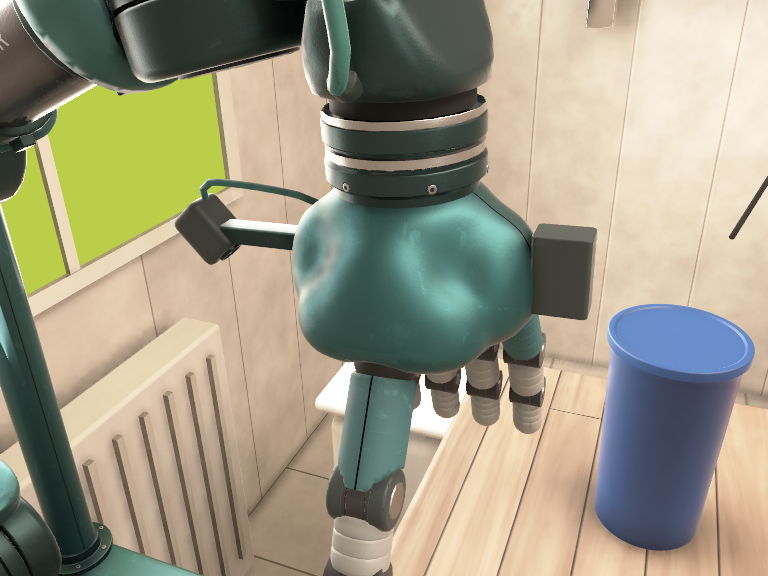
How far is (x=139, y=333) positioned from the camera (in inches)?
58.40

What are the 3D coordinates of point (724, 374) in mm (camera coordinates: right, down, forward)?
(261, 66, 530)

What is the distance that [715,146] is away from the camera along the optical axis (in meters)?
2.229

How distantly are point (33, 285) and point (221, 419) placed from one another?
534 mm

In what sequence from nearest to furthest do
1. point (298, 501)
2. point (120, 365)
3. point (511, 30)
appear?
point (120, 365), point (298, 501), point (511, 30)

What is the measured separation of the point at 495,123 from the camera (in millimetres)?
2467

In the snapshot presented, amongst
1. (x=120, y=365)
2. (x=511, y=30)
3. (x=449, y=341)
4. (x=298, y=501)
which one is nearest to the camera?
(x=449, y=341)

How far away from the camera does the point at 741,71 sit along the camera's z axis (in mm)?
2113

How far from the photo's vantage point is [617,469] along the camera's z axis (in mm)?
613

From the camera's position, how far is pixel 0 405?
117.9 centimetres

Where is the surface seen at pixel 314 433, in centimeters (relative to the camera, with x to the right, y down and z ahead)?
(-24.1, 50.5, 239.6)

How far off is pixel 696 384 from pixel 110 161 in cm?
112.2

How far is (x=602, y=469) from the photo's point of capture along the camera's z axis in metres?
0.639

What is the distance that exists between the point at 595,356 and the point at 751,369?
0.544m

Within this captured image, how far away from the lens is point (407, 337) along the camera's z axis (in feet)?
0.765

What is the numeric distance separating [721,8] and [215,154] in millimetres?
1564

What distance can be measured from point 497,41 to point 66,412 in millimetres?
1807

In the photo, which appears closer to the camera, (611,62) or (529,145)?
(611,62)

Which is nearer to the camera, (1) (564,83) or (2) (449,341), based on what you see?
(2) (449,341)

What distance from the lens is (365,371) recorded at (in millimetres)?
251

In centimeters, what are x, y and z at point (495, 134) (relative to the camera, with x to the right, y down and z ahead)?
(40.1, -55.3, 248.4)

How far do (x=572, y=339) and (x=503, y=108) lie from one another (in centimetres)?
93.9

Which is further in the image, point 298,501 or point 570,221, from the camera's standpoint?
point 570,221
